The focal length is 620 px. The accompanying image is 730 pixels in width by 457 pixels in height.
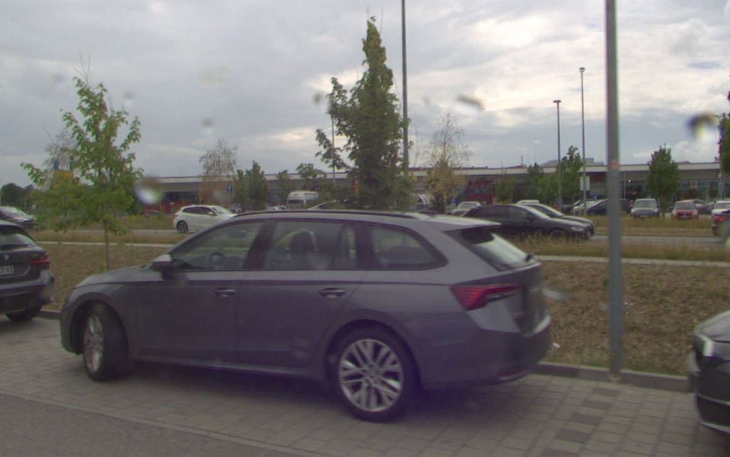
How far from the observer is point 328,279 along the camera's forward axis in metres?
4.59

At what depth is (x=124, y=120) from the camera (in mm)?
14762

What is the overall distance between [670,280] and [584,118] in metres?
33.6

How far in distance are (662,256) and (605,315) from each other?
515 centimetres

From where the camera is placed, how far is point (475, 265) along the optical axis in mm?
4310

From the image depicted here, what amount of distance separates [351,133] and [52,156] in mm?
48514

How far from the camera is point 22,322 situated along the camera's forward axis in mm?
8453

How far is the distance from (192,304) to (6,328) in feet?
14.9

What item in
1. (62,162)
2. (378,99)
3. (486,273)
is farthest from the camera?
(62,162)

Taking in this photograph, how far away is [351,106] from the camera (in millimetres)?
12105

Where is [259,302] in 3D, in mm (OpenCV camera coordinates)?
(-803, 542, 4791)

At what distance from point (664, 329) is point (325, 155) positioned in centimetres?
681

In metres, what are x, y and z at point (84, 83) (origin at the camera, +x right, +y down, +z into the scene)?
(-6.46, -3.21, 14.21)

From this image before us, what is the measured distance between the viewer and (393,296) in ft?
14.4

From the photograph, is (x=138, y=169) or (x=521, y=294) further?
(x=138, y=169)

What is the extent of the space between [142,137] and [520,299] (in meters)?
12.6

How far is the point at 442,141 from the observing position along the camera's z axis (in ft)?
137

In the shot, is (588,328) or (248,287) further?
(588,328)

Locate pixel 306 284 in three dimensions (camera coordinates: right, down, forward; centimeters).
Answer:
(-44, 39, 463)

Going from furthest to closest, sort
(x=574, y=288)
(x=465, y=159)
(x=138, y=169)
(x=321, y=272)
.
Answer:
(x=465, y=159)
(x=138, y=169)
(x=574, y=288)
(x=321, y=272)

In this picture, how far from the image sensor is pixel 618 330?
1165 cm

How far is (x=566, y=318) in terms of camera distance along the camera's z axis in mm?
12334

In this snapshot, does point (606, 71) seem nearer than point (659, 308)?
Yes
